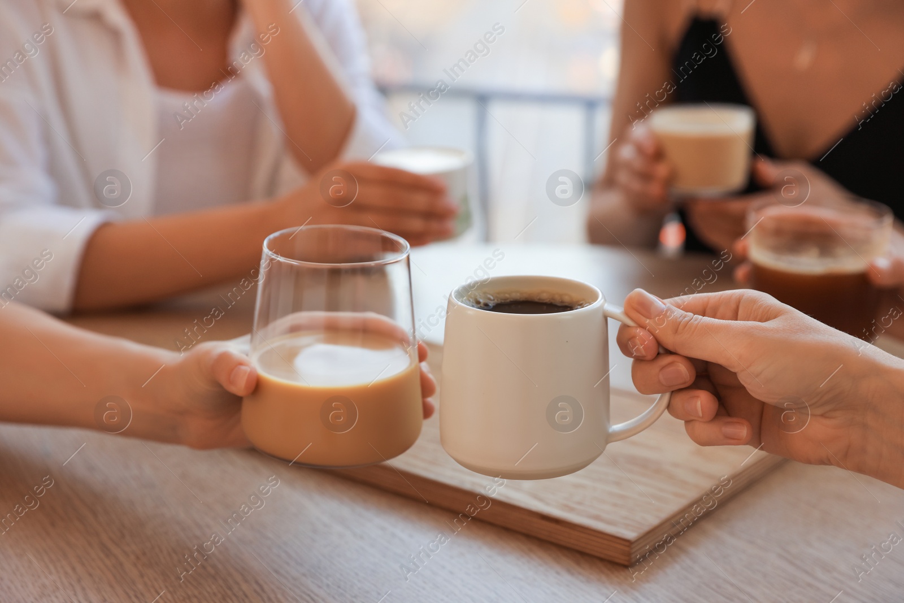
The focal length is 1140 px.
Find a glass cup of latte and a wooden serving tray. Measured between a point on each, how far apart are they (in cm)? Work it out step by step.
Glass cup of latte: at (334, 349), depth ≈ 56.4 cm
Wooden serving tray: at (585, 497), depth ≈ 59.4 cm
Offset in the image plane ≈ 15.1 cm
Depth offset = 59.4 − 56.4 = 3.0 cm
Distance = √(offset in the image plane² + depth offset²) = √(15.1² + 3.0²) = 15.4 cm
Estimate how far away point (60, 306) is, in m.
0.825
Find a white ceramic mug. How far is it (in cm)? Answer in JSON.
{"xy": [530, 381], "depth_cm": 51.6}
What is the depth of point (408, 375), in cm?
56.2
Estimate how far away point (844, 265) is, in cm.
72.8
